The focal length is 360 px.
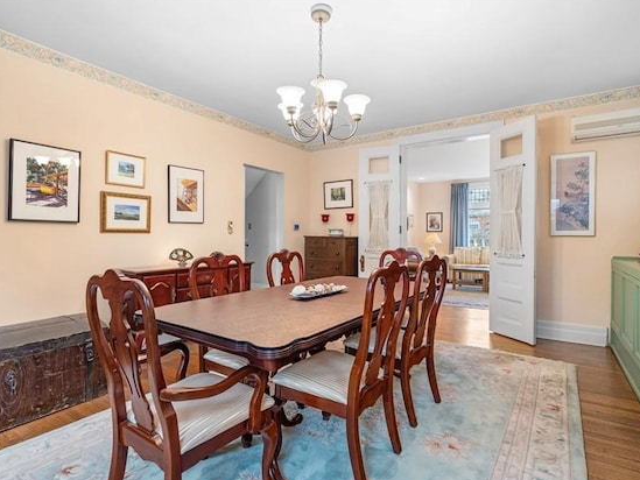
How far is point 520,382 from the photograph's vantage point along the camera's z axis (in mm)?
2605

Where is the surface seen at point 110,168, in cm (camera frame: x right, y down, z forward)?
(-184, -63, 320)

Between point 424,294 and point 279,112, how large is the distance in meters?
2.89

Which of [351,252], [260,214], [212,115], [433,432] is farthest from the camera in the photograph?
[260,214]

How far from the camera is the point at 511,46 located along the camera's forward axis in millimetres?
2600

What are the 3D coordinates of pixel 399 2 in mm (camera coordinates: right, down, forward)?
(480, -1429, 2143)

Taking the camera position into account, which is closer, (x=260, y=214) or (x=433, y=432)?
(x=433, y=432)

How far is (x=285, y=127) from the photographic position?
4673mm

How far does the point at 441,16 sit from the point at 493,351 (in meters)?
2.81

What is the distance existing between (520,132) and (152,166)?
3.75 meters

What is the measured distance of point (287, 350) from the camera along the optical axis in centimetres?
132

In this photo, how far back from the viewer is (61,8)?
90.7 inches

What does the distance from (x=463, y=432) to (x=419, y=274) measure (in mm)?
950

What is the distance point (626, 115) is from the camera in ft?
10.8

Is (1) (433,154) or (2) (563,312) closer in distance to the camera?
(2) (563,312)

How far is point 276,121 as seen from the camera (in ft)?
14.5

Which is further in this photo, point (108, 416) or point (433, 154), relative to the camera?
point (433, 154)

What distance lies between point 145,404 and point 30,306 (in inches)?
84.9

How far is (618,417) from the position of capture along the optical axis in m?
2.10

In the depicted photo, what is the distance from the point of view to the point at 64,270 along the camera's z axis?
2.93 meters

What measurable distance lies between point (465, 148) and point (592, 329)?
3535 mm

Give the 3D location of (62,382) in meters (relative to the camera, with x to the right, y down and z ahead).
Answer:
(-1.63, 0.91, 2.31)

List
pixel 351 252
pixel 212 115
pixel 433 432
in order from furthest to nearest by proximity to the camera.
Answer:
1. pixel 351 252
2. pixel 212 115
3. pixel 433 432
